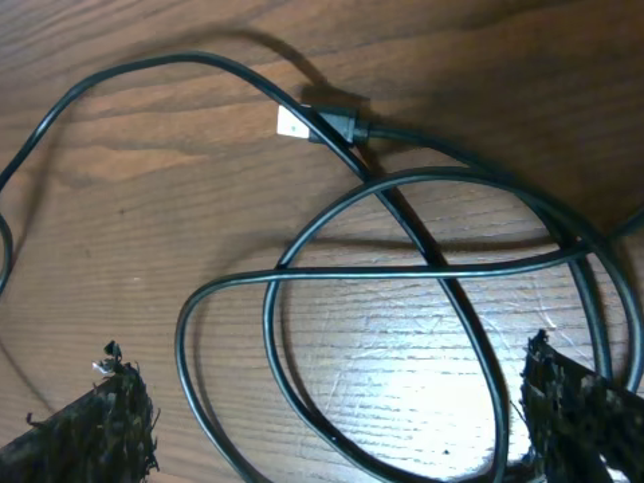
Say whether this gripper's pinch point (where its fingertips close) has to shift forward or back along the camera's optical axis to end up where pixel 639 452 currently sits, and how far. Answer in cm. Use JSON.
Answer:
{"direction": "back", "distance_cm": 3.5}

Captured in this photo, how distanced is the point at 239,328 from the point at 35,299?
15.4cm

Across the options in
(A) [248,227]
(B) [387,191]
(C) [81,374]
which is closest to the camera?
(B) [387,191]

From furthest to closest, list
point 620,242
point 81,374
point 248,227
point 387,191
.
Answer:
point 81,374 > point 248,227 > point 387,191 > point 620,242

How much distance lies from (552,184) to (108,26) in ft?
0.703

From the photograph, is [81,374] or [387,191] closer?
[387,191]

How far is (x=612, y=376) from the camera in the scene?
0.137 metres

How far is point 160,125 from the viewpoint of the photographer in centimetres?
20.7

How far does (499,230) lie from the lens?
0.483ft

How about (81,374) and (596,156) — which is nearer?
(596,156)

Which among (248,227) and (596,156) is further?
(248,227)

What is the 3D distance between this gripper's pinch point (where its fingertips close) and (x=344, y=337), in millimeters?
84

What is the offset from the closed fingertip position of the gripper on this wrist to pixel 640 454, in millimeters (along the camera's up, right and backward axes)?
(5, 44, 35)

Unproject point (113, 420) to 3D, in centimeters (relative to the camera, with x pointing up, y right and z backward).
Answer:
(-3.3, -3.9, -8.1)

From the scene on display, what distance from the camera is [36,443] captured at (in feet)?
0.211

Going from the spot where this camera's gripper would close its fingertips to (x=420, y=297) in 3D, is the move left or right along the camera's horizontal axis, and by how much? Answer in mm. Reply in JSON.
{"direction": "right", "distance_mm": 37}

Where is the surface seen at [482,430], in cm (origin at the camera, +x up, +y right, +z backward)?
(-6.9, 5.8, -15.8)

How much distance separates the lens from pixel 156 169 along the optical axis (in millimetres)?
211

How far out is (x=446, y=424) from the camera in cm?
16.4

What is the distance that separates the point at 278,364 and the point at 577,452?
0.137m

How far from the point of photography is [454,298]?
0.155m

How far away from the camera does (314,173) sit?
17.5 cm

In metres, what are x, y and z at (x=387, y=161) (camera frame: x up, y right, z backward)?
(0.030, 0.024, -0.161)

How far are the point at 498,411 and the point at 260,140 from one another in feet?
0.454

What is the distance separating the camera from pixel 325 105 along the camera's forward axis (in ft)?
0.554

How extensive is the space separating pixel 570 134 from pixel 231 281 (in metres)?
0.139

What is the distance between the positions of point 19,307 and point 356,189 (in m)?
0.243
